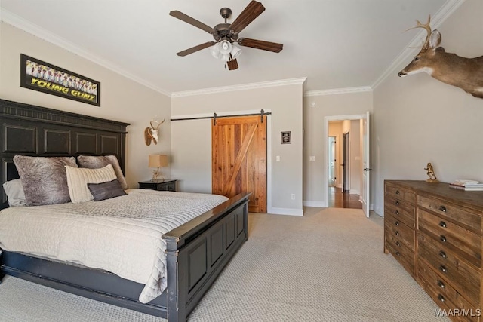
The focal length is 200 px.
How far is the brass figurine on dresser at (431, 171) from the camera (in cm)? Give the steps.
Opposite edges: (427, 162), (435, 182)
Real size: about 23.3 cm
Size in pixels = sqrt((435 - 427)^2 + (182 - 162)^2) = 22 px
Distance from the camera = focal length * real size / size in pixels = 200 * 23.3 / 22 = 211.8 cm
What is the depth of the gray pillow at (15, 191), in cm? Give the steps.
Opposite edges: (11, 180), (18, 206)
Real size: about 27.6 cm
Size in pixels = sqrt((18 - 11)^2 + (206 - 180)^2) = 27 px
Distance from the camera = focal length * real size / size in pixels = 200 * 27.6 / 27 = 204.4 cm
